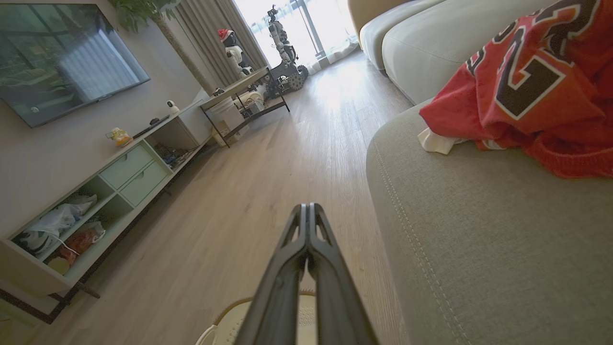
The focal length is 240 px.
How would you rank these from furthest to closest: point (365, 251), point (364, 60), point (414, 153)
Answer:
point (364, 60)
point (365, 251)
point (414, 153)

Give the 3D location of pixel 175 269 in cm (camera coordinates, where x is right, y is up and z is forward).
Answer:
(-58.6, -43.9, 106.5)

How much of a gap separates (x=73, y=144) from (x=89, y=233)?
687 millimetres

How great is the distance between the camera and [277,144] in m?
1.740

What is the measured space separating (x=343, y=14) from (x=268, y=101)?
1.572 m

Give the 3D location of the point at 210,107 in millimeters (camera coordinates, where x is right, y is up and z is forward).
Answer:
(-863, 594, 2155)

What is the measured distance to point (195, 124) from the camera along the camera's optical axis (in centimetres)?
219.9

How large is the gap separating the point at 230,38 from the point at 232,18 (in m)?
0.381

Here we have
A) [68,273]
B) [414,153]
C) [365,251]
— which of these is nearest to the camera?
[414,153]

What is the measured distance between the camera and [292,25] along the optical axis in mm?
3311

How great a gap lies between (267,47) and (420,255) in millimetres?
3717

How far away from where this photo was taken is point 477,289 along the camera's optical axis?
180 millimetres

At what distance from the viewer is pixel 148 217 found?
181.8 centimetres

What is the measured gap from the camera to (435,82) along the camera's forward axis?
68.7 cm

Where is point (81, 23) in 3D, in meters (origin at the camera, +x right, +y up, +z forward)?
(-1.841, 1.227, 1.865)

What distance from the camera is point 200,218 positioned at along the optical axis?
136.7 centimetres

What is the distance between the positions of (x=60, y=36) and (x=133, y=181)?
127.9 cm

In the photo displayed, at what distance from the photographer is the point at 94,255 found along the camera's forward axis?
4.024 ft

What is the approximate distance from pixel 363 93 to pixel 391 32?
50.0 cm

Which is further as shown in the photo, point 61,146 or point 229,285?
point 61,146

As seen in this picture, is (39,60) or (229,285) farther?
(39,60)

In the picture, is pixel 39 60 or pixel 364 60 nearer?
pixel 39 60

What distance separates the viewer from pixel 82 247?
1281 mm
